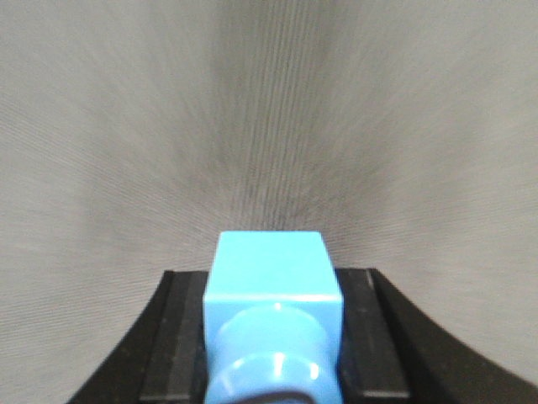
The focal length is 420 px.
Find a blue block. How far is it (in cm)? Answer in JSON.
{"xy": [273, 300], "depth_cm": 8.4}
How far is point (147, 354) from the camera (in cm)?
7.9
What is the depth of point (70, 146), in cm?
18.9
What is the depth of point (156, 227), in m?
0.195
